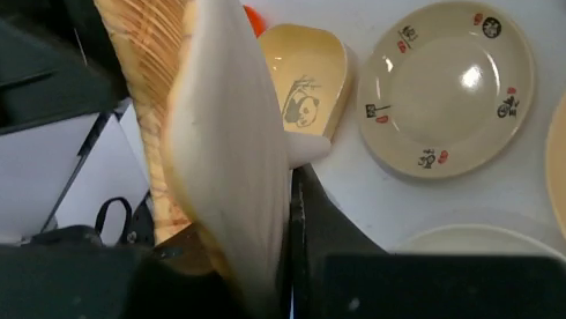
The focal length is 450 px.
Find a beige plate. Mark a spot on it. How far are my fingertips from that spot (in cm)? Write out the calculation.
Where the fingertips would meet: at (283, 170), depth: about 14.9 cm
Beige plate: at (445, 96), depth: about 37.5 cm
Ahead = object depth - fingertip depth = 37.5 - 14.9 = 22.6 cm
Right of the fingertips: about 12.4 cm
Down from the fingertips: about -3.6 cm
Total distance = sqrt(ahead^2 + right^2 + down^2) = sqrt(22.6^2 + 12.4^2 + (-3.6)^2) = 26.0 cm
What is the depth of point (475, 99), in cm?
35.8
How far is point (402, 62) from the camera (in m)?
0.408
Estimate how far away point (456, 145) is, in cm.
35.8
